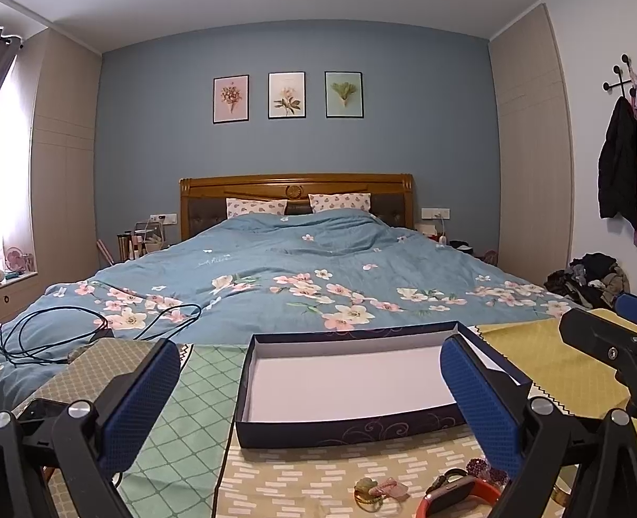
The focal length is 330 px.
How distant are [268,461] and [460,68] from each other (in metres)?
3.026

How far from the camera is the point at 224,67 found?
224.7 centimetres

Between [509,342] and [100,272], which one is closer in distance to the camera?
[509,342]

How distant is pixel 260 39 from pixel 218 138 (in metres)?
0.931

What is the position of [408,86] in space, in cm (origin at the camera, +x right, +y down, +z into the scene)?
(74.2, -140.3, 231.4)

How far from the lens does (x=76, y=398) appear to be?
0.267 metres

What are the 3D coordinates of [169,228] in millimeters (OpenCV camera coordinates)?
(-1224, -245, 2466)

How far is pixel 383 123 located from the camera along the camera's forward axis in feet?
7.777

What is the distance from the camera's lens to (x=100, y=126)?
2285 millimetres

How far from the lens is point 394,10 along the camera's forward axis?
1998 mm

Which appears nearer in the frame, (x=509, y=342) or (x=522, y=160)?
(x=509, y=342)

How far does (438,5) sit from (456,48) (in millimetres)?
537

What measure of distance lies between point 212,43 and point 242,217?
62.40 inches

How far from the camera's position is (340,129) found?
237.4 centimetres

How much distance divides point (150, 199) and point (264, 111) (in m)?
1.187

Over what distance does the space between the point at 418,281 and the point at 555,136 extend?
1662mm

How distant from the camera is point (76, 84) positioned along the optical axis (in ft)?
6.174

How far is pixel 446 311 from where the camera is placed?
0.791m

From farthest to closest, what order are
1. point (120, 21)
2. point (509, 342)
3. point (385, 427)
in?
point (120, 21) > point (509, 342) > point (385, 427)

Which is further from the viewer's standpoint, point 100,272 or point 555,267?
point 555,267

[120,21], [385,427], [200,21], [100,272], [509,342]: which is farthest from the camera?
[200,21]

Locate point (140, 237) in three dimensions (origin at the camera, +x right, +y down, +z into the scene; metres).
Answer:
(-1.424, -0.165, 2.329)

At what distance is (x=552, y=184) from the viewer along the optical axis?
1.785 metres
